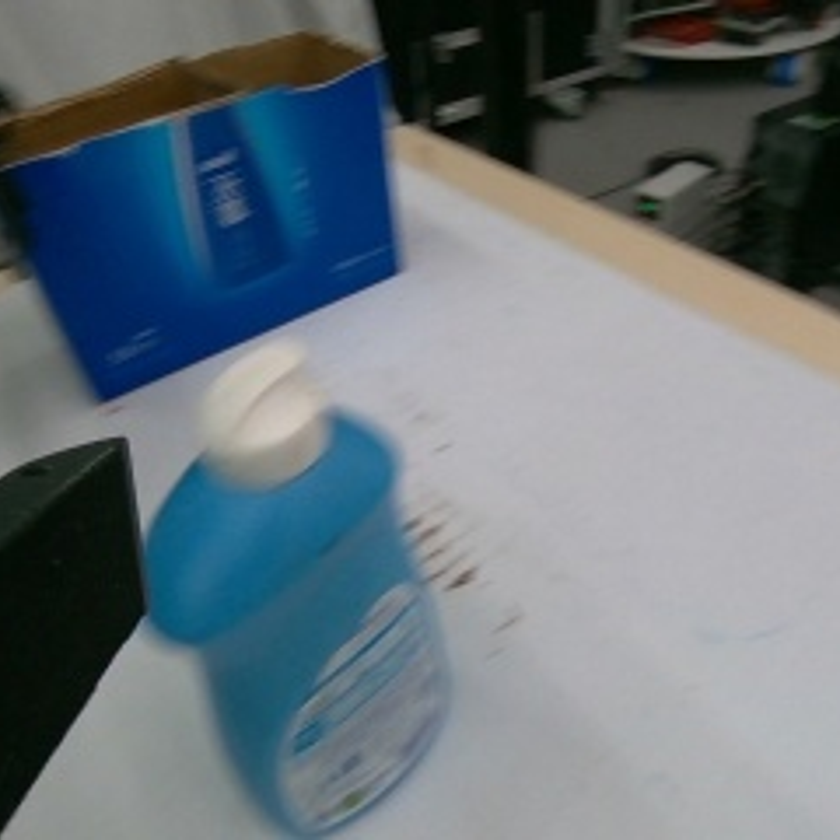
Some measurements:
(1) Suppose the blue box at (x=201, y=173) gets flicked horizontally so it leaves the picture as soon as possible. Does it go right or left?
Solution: left
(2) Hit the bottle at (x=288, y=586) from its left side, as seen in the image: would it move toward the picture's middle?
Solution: yes
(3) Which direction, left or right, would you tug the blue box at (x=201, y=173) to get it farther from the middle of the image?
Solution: left
